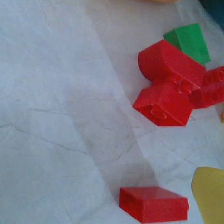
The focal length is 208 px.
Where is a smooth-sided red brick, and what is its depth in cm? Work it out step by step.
Pixel: (152, 204)
Edges: (118, 205), (188, 205)
Size in pixels = 188 - 118 = 70 px
Real size ≈ 5.0 cm
Distance from the camera = focal length × real size / size in pixels = 208 × 5.0 / 70 = 14.9 cm
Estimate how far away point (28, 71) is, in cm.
14.9
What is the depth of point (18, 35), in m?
0.149
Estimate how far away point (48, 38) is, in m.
0.157
